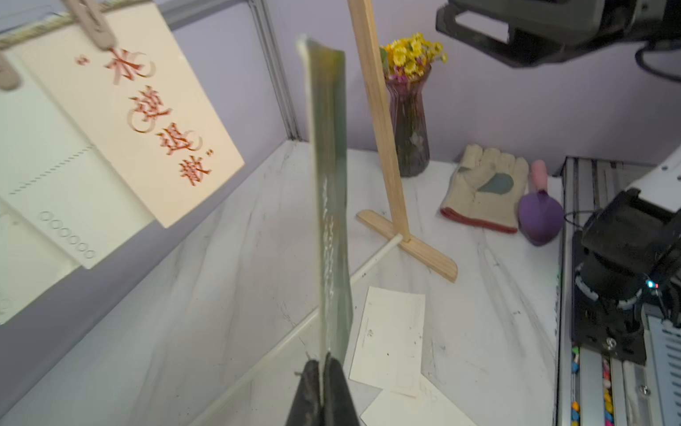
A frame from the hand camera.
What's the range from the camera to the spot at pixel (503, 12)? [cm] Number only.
17.4
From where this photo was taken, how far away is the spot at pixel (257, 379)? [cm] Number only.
43.4
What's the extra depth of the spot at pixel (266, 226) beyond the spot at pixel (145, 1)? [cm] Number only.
45.4
